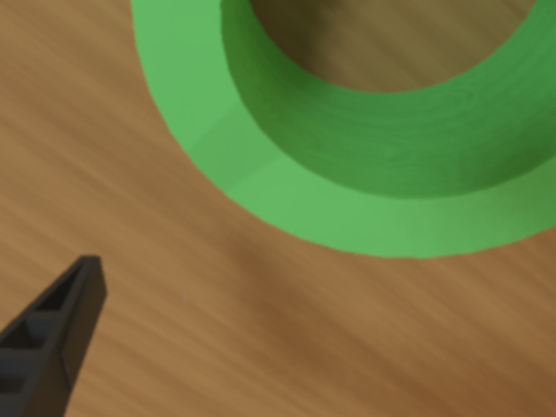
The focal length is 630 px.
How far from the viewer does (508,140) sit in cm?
13.5

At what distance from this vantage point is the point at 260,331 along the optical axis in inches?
8.82

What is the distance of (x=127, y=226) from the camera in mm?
197

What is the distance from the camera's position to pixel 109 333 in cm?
22.6

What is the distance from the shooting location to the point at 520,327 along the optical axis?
22.1 centimetres
